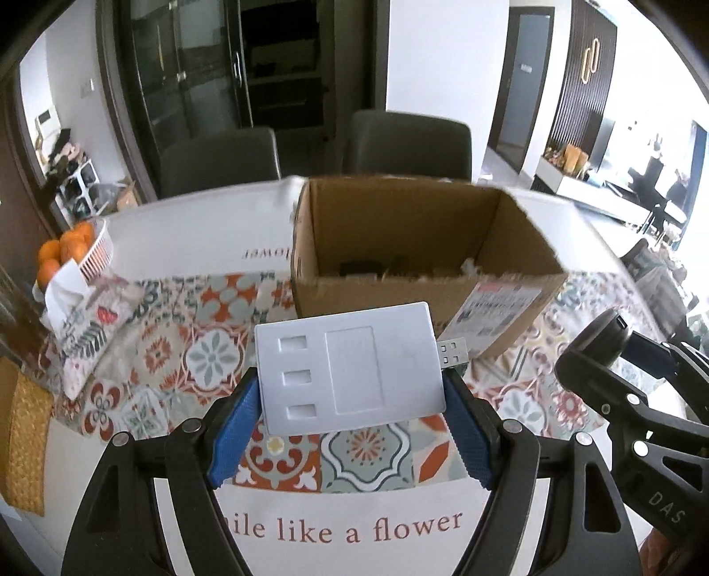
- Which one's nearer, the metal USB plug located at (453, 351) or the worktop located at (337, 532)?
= metal USB plug
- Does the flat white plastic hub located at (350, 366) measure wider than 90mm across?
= No.
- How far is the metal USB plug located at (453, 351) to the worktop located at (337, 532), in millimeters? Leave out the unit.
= 222
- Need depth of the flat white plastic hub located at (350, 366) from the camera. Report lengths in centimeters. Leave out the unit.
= 10.6
